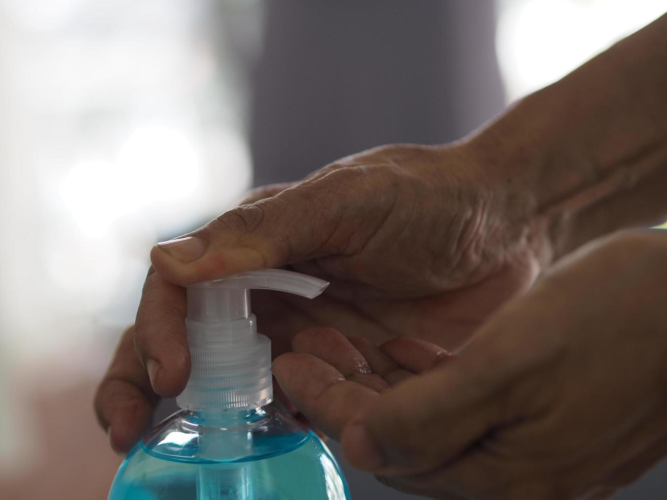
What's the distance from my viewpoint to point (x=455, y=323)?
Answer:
approximately 410 mm
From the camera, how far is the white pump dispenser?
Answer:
approximately 287 mm
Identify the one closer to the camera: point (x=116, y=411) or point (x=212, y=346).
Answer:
point (x=212, y=346)
